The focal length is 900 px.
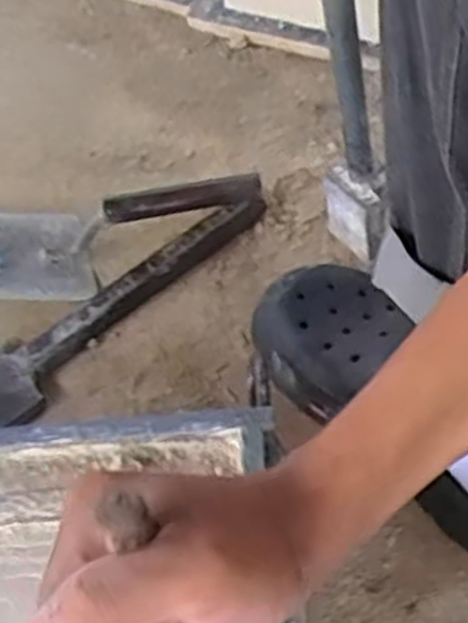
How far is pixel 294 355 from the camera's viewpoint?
0.638 m

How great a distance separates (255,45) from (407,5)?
19.02 inches

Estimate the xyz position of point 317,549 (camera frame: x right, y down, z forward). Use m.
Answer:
(0.028, 0.079, 0.294)

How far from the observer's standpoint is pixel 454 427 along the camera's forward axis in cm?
30.7

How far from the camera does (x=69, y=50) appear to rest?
954mm

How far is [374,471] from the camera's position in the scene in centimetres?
30.2

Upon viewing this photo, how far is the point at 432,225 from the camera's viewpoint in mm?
524

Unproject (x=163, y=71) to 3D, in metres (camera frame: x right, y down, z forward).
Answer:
(-0.070, -0.242, 0.931)

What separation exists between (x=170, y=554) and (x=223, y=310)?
1.608 feet

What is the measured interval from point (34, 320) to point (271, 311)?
0.207 meters

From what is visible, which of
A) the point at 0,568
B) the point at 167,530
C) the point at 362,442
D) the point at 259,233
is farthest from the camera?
the point at 259,233

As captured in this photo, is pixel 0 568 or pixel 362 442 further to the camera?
pixel 0 568

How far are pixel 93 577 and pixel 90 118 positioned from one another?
0.697 meters

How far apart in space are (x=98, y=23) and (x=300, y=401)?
20.61 inches

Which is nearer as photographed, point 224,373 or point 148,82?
point 224,373

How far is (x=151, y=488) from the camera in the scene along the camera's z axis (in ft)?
0.927

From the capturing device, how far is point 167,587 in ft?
0.841

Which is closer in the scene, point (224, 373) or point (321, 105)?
point (224, 373)

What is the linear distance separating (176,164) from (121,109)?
0.100m

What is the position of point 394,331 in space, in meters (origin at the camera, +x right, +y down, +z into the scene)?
(0.112, 0.014, 0.618)

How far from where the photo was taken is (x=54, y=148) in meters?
0.871

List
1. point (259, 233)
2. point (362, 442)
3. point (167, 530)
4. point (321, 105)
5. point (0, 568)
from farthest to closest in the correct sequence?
point (321, 105) → point (259, 233) → point (0, 568) → point (362, 442) → point (167, 530)

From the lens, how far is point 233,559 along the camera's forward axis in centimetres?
26.5
